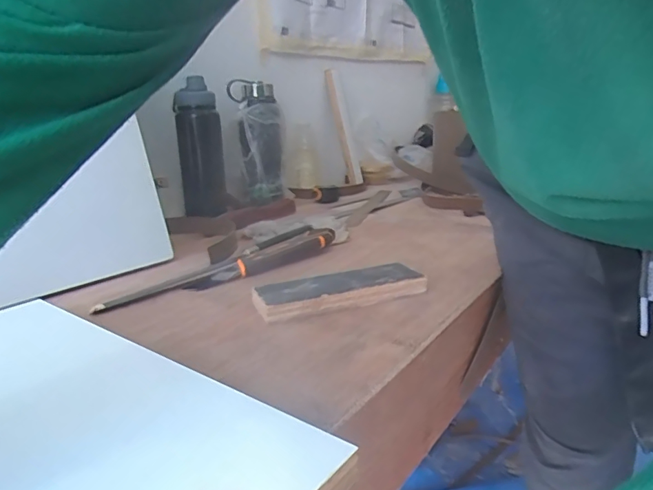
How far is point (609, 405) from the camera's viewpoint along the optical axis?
0.56m

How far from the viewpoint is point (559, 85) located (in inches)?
8.28

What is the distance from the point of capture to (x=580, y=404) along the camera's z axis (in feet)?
1.86

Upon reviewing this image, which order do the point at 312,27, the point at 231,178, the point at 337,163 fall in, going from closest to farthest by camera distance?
1. the point at 231,178
2. the point at 312,27
3. the point at 337,163

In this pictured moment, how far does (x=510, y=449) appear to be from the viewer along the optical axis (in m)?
1.15

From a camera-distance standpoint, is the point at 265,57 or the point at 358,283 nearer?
the point at 358,283

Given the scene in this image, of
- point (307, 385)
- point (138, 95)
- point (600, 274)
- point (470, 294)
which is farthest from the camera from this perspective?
point (470, 294)

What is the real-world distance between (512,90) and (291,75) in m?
0.92

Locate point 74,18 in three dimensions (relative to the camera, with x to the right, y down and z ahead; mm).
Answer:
(-102, -91, 190)

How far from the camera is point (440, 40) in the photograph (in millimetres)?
291

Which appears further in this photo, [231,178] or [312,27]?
[312,27]

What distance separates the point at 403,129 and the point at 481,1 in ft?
4.32

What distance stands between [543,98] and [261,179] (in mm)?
760

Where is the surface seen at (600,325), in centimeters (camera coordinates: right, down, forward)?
(28.7, 8.5, 49.4)

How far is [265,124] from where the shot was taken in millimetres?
919

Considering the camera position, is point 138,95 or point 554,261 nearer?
point 138,95

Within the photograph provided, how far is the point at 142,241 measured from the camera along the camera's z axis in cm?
60.5

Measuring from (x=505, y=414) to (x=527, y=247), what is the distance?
95.2cm

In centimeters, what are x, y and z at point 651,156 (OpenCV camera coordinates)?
(14.5, -3.9, 21.0)

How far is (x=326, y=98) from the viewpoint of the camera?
120.3 centimetres

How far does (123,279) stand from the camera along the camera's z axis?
595 mm

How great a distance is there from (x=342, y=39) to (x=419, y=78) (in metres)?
0.46

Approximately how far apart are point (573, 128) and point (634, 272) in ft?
0.92
